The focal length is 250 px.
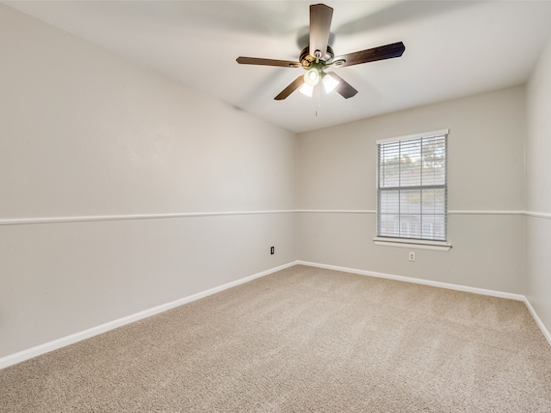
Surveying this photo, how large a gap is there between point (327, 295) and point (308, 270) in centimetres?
110

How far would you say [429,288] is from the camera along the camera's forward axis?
9.90ft

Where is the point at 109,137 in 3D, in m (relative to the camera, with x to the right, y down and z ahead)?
(-1.39, -0.58, 2.17)

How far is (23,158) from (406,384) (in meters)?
2.84

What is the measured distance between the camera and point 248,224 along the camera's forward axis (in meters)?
3.52

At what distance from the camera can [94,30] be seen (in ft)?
6.32

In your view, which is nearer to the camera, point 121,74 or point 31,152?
point 31,152

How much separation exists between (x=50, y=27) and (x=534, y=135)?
410 cm

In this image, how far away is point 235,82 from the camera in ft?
8.65

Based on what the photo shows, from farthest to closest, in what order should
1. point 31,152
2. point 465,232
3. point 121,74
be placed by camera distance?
point 465,232
point 121,74
point 31,152

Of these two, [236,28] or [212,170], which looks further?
[212,170]

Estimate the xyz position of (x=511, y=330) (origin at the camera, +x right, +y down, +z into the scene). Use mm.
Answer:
(1950, 1022, 1990)

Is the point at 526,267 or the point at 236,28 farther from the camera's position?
the point at 526,267

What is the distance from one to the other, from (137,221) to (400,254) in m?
3.18

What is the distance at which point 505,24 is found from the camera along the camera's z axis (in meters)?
1.71

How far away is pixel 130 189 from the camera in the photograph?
2.31 metres

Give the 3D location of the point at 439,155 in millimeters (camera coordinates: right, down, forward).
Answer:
(2077, -648, 3094)

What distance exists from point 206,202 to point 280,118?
1698 millimetres

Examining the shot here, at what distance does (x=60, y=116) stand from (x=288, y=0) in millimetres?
1814

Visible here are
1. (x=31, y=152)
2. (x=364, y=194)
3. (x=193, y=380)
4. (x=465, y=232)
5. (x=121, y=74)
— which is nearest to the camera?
(x=193, y=380)

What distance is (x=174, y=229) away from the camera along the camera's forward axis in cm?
265

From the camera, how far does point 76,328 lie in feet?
6.47

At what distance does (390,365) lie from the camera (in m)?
1.60
